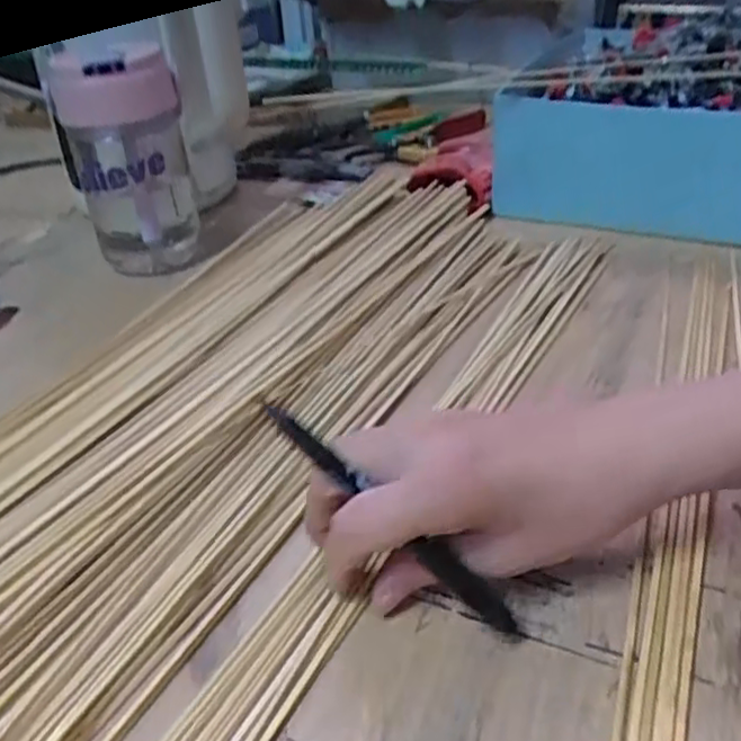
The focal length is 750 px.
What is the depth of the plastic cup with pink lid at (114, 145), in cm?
56.1
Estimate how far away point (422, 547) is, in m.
0.290
